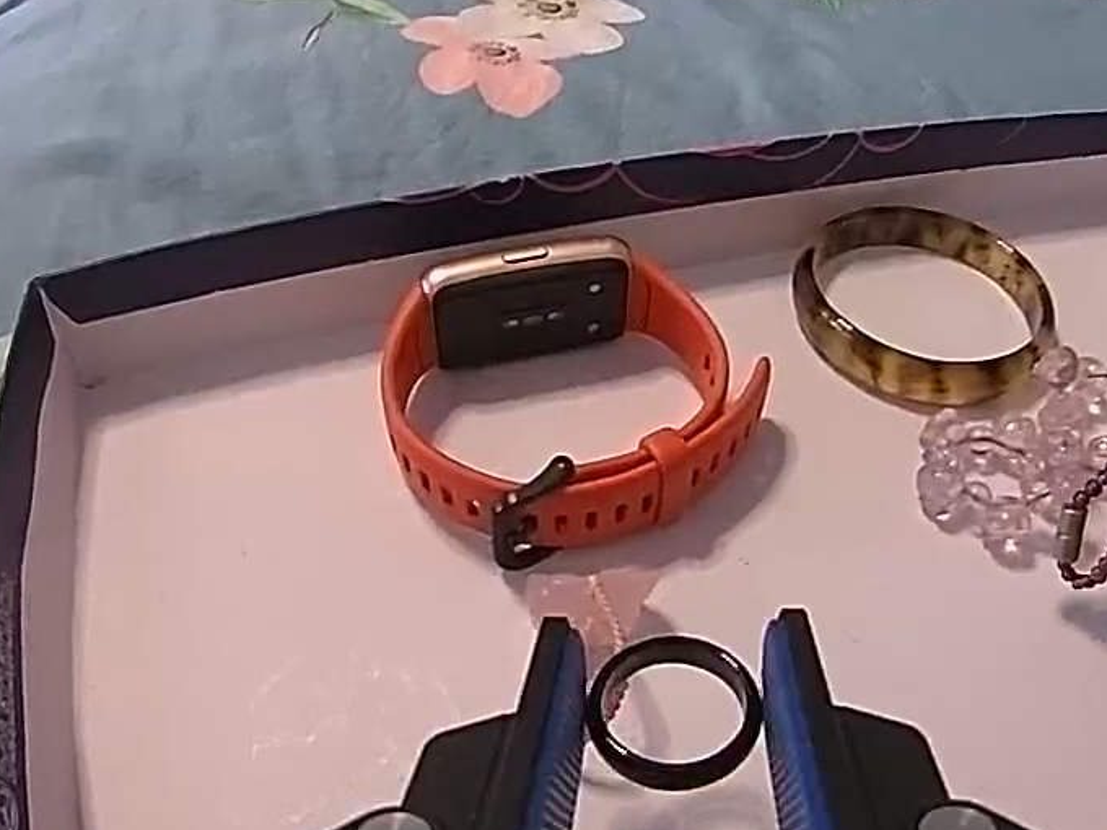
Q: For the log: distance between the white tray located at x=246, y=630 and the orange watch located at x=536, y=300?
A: 8.5 centimetres
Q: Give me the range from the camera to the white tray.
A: 15.9 centimetres
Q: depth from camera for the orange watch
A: 19.7 centimetres
